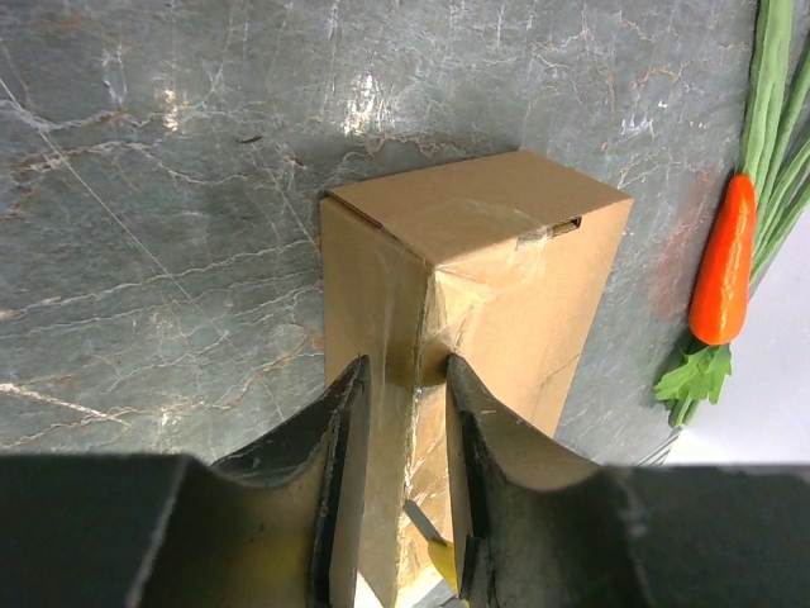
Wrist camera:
(1) In terms of the image's left and right, which way does the brown cardboard carton at column 479, row 259 go to reach the small orange carrot?
Options: left | right
Solution: right
(2) If a person carried the brown cardboard carton at column 479, row 259 to the small orange carrot, would they be moving it farther from the camera or closer to the camera?
Options: closer | farther
Solution: farther
